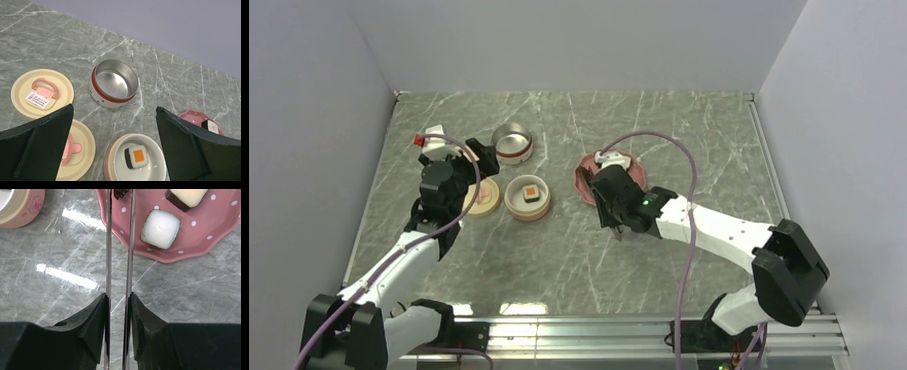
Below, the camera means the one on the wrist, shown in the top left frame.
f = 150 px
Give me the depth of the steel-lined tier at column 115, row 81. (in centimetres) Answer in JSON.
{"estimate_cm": 39.5}

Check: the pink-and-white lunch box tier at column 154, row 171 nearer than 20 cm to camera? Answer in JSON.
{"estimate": false}

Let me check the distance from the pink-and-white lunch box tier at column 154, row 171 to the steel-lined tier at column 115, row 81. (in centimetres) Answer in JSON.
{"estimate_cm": 23.0}

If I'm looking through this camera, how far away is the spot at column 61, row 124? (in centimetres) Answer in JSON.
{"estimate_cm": 12.0}

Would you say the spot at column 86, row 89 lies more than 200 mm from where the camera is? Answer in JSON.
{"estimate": true}

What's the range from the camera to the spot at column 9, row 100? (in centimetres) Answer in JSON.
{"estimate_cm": 28.4}

